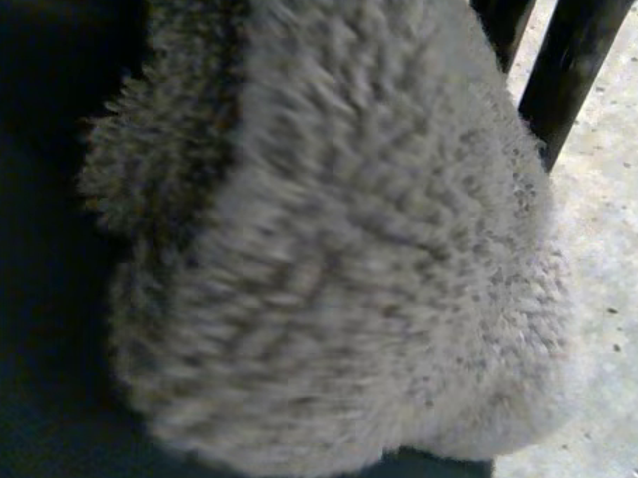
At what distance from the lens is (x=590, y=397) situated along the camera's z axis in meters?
0.432

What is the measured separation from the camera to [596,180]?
0.451 meters

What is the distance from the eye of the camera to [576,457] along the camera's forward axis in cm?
43.0

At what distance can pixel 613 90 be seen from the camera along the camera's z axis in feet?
1.498

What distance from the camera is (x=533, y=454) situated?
1.437 feet

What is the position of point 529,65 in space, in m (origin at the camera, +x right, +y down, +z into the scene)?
(0.183, -0.151, 0.476)

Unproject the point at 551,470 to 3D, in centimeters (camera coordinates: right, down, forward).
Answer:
(18.4, 18.3, 43.3)

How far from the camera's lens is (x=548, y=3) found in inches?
18.80

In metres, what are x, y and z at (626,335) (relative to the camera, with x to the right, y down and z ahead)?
(0.243, 0.076, 0.431)

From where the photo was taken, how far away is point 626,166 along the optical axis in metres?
0.446

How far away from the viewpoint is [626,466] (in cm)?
42.0

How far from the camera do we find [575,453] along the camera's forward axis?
1.412 feet
